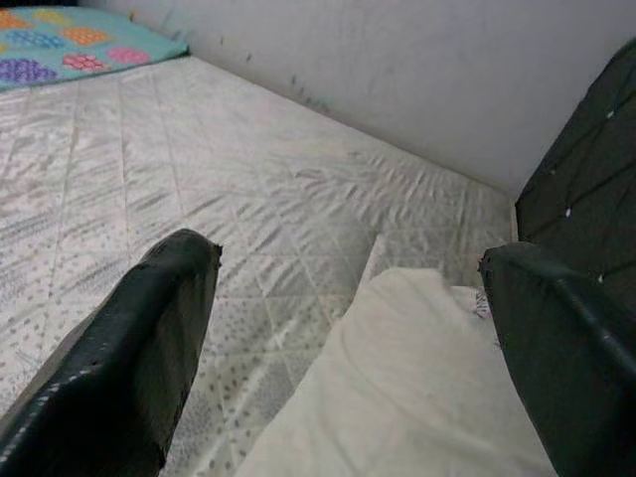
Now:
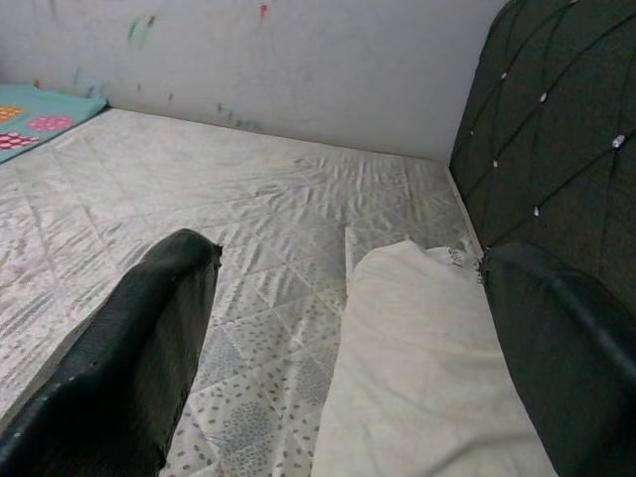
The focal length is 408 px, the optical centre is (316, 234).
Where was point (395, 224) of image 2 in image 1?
[433, 247]
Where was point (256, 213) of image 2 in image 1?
[289, 194]
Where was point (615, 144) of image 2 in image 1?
out of view
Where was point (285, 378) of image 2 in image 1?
[247, 377]
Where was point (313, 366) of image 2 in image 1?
[283, 374]
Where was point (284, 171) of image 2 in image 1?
[335, 160]
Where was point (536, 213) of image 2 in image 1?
[599, 279]
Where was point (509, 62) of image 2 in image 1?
[621, 101]
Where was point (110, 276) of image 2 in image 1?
[116, 216]
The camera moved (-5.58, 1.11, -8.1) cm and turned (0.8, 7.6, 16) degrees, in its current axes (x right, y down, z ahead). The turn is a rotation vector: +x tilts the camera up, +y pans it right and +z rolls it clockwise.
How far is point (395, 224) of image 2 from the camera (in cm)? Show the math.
Same point in image 1: (433, 247)
Lens distortion: small
Corrected for the turn = (433, 247) rotated by (-0.8, -7.6, -16) degrees = (377, 228)
Disparity in x = 377 - 395 = -18 px
Pixels from centre = 377 - 316 = 61 px
Depth = (focal length * move right - pixels from centre * move ahead) / disparity = (408 * (-5.58) - 61 * (-8.1)) / (-18) = (-2276.64 - (-494.1)) / (-18) = -1782.54 / (-18) = 99.0 cm
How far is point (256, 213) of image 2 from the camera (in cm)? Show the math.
Same point in image 1: (289, 194)
Lens distortion: small
Corrected for the turn = (289, 194) rotated by (-0.8, -7.6, -16) degrees = (225, 216)
Disparity in x = 225 - 256 = -31 px
Pixels from centre = 225 - 316 = -91 px
Depth = (focal length * move right - pixels from centre * move ahead) / disparity = (408 * (-5.58) - (-91) * (-8.1)) / (-31) = (-2276.64 - 737.1) / (-31) = -3013.74 / (-31) = 97.2 cm
